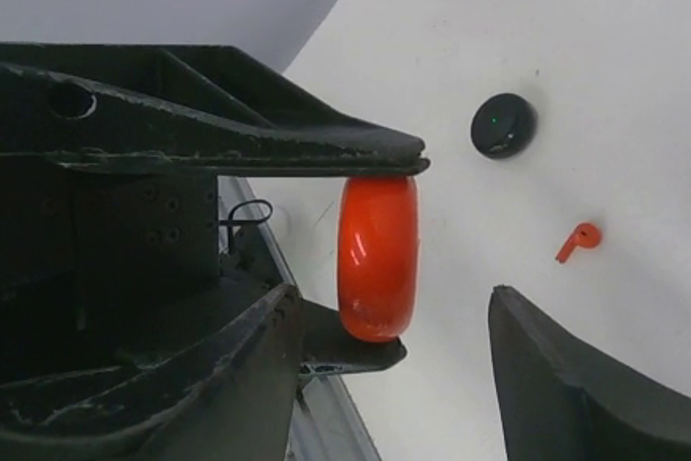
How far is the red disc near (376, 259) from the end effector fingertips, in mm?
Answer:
Close to 10 millimeters.
